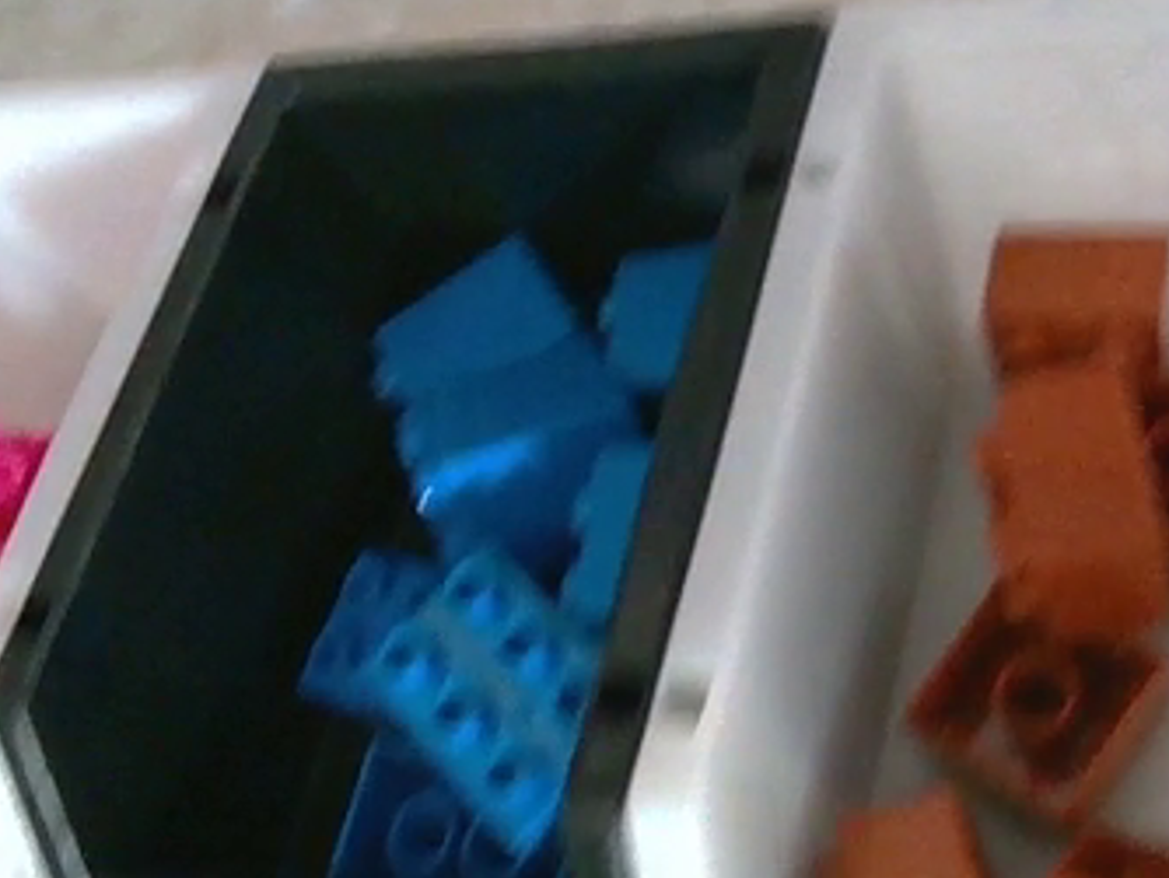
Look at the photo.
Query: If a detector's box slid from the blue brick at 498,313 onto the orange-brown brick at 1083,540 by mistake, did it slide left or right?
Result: right
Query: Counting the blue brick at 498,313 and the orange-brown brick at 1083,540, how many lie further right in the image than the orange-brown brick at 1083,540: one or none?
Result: none
